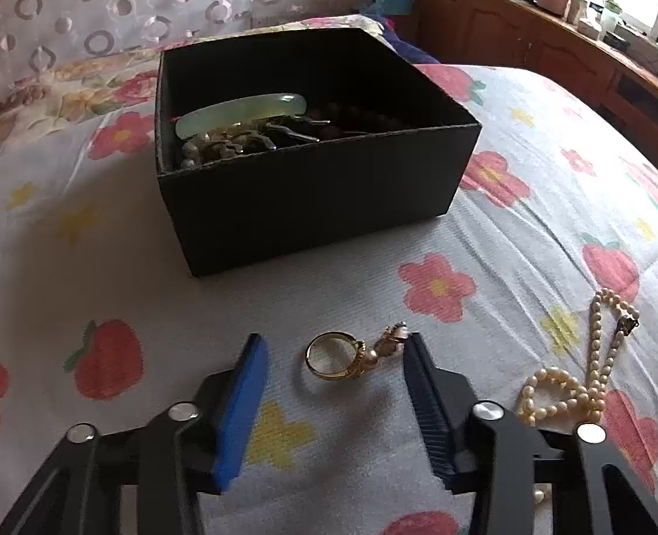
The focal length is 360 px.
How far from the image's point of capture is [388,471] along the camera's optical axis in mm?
107

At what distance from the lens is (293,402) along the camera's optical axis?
4.72 inches

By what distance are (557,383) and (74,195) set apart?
26.7 centimetres

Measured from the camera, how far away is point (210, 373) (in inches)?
4.86

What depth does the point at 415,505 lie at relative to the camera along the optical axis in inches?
3.91

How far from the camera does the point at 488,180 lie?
0.659 ft

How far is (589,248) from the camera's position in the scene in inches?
6.86

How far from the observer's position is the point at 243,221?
0.128 metres

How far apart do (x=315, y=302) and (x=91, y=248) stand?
115 millimetres

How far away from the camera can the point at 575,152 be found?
9.43 inches

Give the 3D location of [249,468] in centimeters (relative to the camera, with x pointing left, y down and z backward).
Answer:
(2.6, 6.7, -10.5)

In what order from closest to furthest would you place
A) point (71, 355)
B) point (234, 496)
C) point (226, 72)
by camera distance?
point (234, 496) < point (71, 355) < point (226, 72)

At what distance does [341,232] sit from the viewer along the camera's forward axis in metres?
0.156

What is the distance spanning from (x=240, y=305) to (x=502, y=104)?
0.914 feet

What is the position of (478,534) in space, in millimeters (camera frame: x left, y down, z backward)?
(-25, 46, -45)

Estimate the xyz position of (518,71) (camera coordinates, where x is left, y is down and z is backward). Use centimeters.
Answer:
(-22.3, -22.9, -33.7)

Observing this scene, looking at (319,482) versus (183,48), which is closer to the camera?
(319,482)

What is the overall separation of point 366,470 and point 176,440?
0.068 m

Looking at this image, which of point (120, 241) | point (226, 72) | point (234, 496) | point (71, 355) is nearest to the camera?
point (234, 496)

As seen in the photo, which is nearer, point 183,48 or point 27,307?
point 27,307

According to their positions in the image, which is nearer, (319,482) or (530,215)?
(319,482)

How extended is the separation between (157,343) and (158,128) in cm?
8.1

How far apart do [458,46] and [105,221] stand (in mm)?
1732
